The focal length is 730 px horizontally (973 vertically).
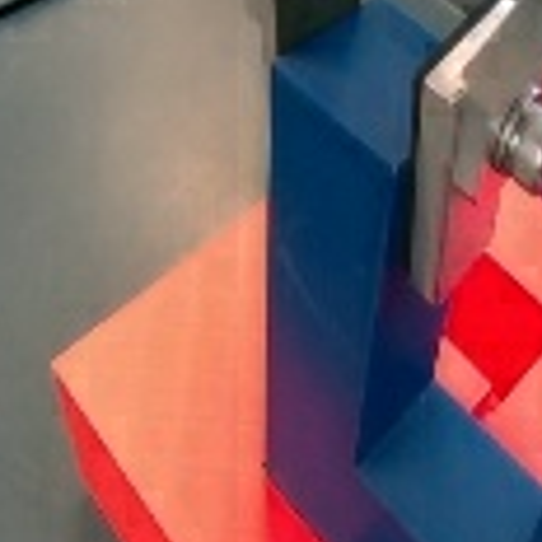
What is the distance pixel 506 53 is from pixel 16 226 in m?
0.265

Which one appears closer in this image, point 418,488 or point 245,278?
point 418,488

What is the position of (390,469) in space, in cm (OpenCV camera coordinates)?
(2.8, 3.5, 16.6)

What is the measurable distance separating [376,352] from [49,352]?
18.2 cm

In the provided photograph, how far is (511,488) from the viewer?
6.45 inches

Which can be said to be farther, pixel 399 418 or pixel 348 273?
pixel 399 418

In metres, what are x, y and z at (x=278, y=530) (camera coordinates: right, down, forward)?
(0.002, 0.053, 0.195)

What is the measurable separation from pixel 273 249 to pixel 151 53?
0.859 ft

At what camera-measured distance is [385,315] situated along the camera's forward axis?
14.3 centimetres

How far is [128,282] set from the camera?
12.34 inches

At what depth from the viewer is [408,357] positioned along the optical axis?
16.1cm

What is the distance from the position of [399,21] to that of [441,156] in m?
0.037

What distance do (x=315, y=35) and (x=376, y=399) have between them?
2.32 inches

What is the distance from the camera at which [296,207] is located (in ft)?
0.481

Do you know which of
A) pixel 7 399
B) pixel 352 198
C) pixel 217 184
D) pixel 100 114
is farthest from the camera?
pixel 100 114

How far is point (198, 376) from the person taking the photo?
221 millimetres

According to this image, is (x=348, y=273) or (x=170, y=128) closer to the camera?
(x=348, y=273)

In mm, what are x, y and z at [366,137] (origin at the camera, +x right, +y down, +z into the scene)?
(17, -17, 126)

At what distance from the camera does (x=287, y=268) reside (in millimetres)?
156

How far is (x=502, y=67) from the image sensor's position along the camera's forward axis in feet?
0.356

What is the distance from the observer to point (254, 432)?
0.691ft

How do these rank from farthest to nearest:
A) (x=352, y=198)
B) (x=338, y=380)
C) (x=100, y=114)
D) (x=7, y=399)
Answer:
(x=100, y=114) > (x=7, y=399) > (x=338, y=380) > (x=352, y=198)

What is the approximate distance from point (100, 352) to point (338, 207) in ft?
0.371
